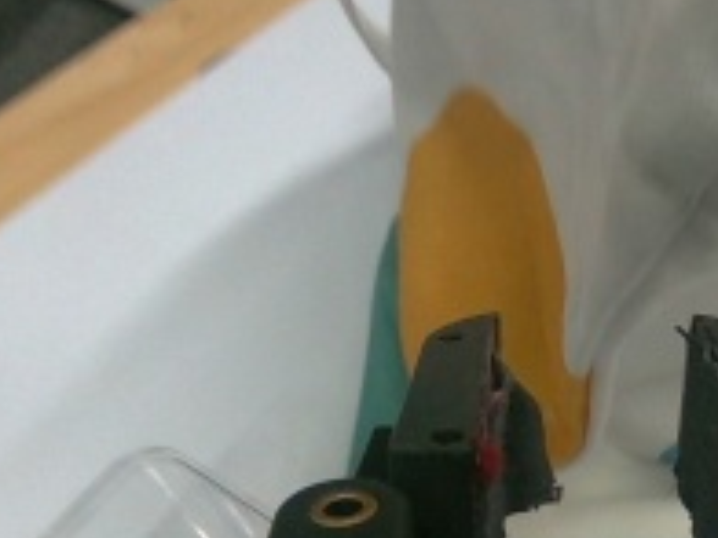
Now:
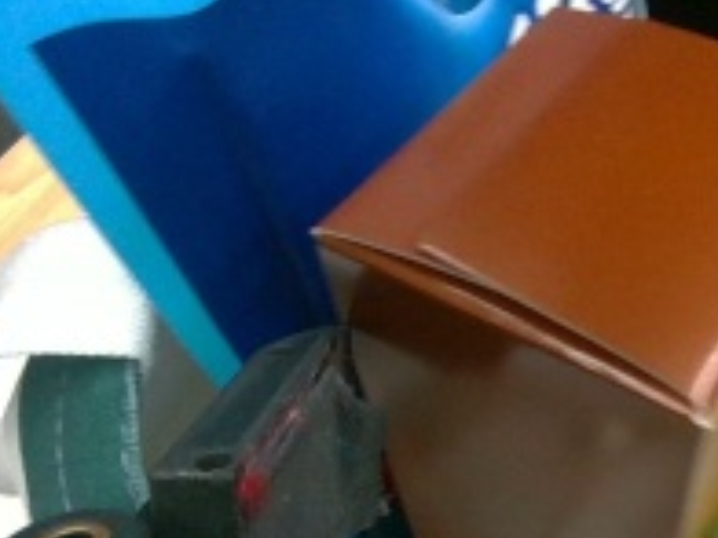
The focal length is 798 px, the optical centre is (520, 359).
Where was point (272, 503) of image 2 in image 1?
on the gripper
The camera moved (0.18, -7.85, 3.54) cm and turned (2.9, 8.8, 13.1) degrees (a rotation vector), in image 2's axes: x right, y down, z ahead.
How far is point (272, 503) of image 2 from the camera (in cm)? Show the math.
Match in image 1: it moves with the camera, so can't triangulate
Estimated depth ≈ 7.4 cm
